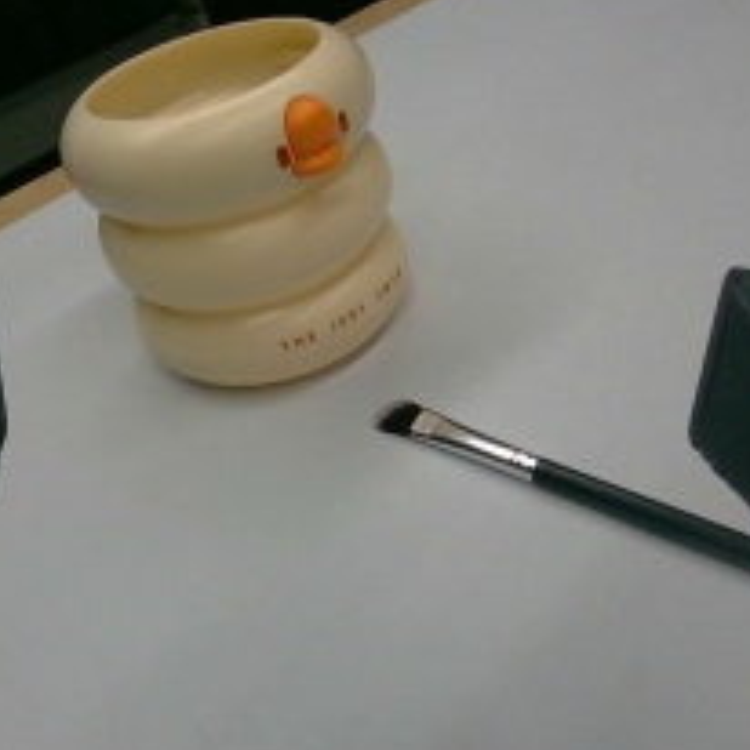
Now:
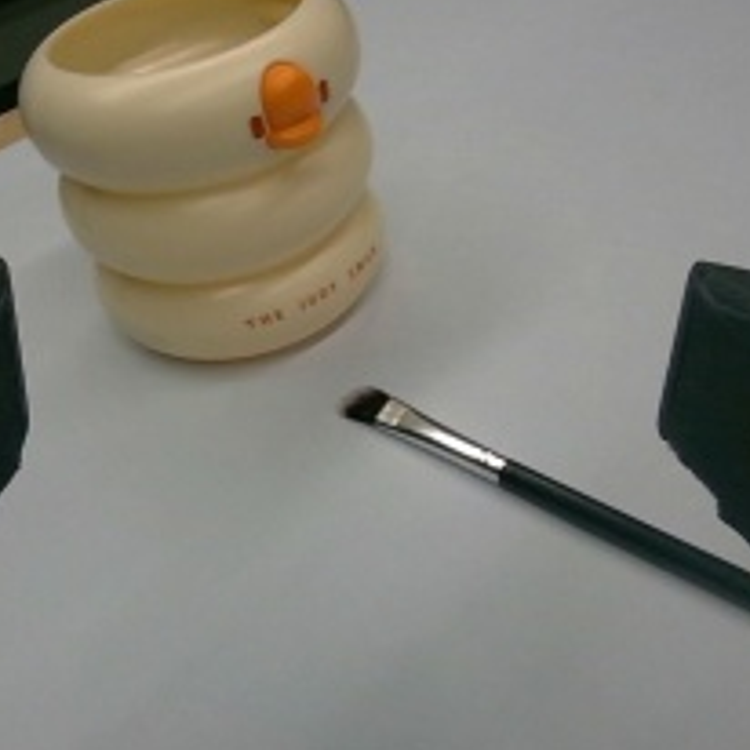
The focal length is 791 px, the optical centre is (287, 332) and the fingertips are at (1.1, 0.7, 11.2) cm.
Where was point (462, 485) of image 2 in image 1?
[497, 486]
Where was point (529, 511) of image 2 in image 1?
[567, 507]
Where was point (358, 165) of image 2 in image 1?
[379, 193]
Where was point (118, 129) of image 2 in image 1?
[154, 166]
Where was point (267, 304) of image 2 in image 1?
[299, 326]
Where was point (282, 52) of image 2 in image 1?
[303, 87]
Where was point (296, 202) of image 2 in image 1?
[322, 227]
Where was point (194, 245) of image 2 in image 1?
[228, 273]
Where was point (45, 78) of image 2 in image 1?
[85, 126]
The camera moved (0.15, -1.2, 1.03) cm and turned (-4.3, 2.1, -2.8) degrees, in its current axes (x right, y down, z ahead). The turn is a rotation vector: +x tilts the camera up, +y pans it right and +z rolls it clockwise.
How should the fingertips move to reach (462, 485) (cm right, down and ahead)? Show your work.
Same point in image 1: (497, 486)
Lens distortion: small
With the camera's turn undone = (497, 486) rotated by (4.3, -2.1, 2.8) degrees = (458, 433)
Parallax in y = 433 - 485 = -52 px
Pixels from centre = 433 - 332 = 101 px
Depth = (focal length · move down - pixels from centre · move ahead) / parallax = (791 · (-1.2) - 101 · 1.03) / (-52) = (-949.2 - 104.03) / (-52) = -1053.23 / (-52) = 20.3 cm
Right of the camera = (x - centre x) · depth / focal length = (462 - 287) · 20.3 / 791 = 4.5 cm
Down from the camera = (y - centre y) · depth / focal length = (485 - 332) · 20.3 / 791 = 3.9 cm
Offset = (right, down, depth) - fingertips = (4.5, 3.9, 20.3) - (1.1, 0.7, 11.2) = (3.4, 3.2, 9.1) cm
Would closing now pinch that exact spot? no
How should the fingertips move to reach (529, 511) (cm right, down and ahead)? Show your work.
Same point in image 1: (567, 507)
Lens distortion: small
With the camera's turn undone = (567, 507) rotated by (4.3, -2.1, 2.8) degrees = (524, 456)
Parallax in y = 456 - 511 = -55 px
Pixels from centre = 456 - 332 = 124 px
Depth = (focal length · move down - pixels from centre · move ahead) / parallax = (791 · (-1.2) - 124 · 1.03) / (-55) = (-949.2 - 127.72) / (-55) = -1076.92 / (-55) = 19.6 cm
Right of the camera = (x - centre x) · depth / focal length = (529 - 287) · 19.6 / 791 = 6.0 cm
Down from the camera = (y - centre y) · depth / focal length = (511 - 332) · 19.6 / 791 = 4.4 cm
Offset = (right, down, depth) - fingertips = (6.0, 4.4, 19.6) - (1.1, 0.7, 11.2) = (4.9, 3.7, 8.4) cm
Would closing now pinch that exact spot? no
